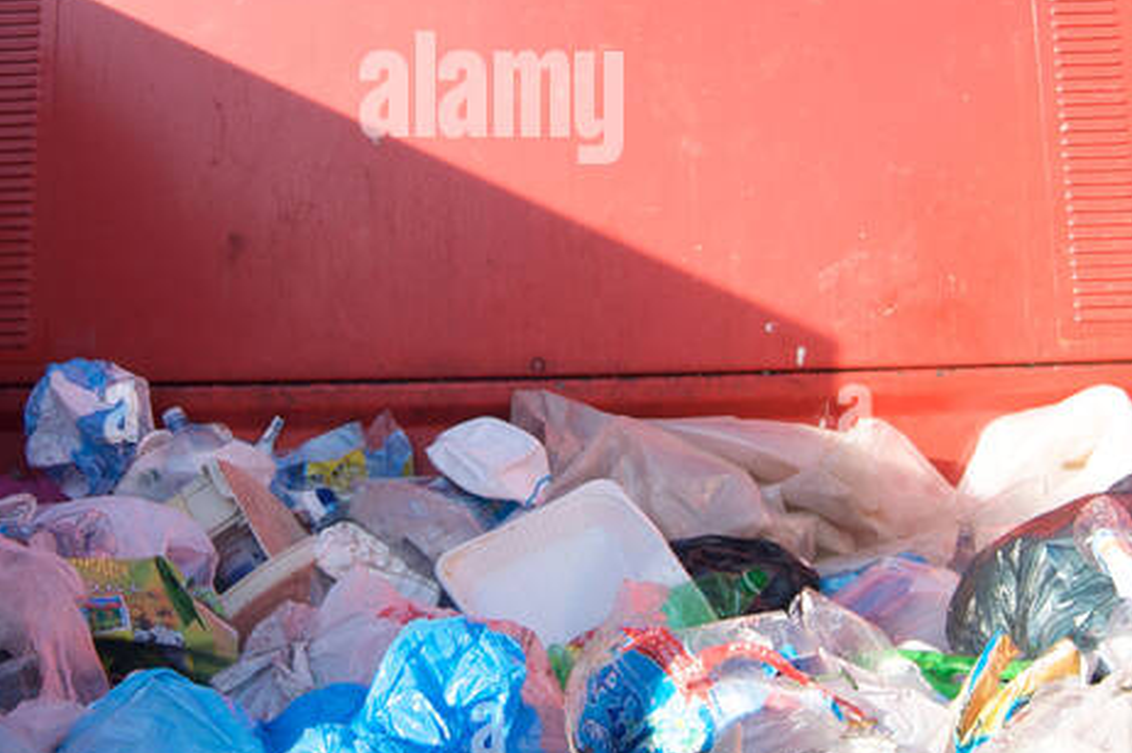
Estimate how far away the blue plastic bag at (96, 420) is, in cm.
347.7
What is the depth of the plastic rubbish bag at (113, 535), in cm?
294.3
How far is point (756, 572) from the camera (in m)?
2.996
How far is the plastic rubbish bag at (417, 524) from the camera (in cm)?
328.3
